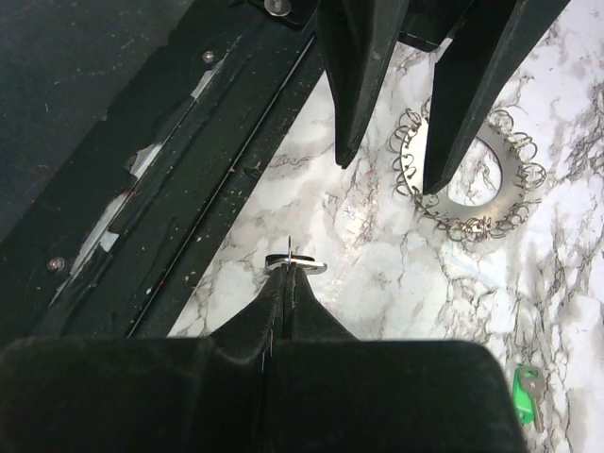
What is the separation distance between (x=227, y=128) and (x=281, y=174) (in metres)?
0.069

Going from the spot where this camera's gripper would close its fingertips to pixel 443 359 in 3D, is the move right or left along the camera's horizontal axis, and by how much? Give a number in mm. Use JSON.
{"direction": "right", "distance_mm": 19}

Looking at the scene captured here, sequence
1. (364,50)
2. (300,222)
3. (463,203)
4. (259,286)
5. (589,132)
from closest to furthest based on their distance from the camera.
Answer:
(364,50)
(259,286)
(300,222)
(463,203)
(589,132)

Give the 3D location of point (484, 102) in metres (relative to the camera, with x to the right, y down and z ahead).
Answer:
(0.063, -0.044, 0.129)

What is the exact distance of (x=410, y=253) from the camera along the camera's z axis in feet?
1.142

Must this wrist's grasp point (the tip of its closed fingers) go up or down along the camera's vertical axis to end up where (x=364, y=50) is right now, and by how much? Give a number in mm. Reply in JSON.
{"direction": "up", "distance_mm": 80}

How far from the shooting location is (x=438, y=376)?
3.2cm

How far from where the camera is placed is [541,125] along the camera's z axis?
0.421 m

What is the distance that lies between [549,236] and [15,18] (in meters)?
0.571

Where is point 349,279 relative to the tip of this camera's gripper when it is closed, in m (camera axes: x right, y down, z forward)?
(0.046, 0.026, 0.182)

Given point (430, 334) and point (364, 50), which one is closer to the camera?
point (364, 50)

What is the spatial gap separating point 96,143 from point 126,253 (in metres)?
0.105

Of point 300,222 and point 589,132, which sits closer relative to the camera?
point 300,222

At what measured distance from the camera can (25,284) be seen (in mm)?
285

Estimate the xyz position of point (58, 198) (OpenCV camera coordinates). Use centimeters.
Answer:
(-20.7, -2.5, 30.9)

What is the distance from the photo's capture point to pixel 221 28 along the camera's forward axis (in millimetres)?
386

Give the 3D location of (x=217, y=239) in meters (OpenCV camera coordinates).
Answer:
(-0.077, 0.010, 0.330)

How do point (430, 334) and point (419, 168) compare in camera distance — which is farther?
point (419, 168)

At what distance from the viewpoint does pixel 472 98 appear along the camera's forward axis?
5.09 inches

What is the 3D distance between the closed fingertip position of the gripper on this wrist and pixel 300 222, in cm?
19.3

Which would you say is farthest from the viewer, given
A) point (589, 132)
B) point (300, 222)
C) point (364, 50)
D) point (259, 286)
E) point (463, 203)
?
point (589, 132)

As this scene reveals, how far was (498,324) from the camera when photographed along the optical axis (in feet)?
1.121

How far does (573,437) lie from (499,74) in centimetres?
35.0

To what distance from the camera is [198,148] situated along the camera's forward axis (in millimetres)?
346

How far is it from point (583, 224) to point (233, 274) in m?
0.368

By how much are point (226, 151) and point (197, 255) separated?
102mm

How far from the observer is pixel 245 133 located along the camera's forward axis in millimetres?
361
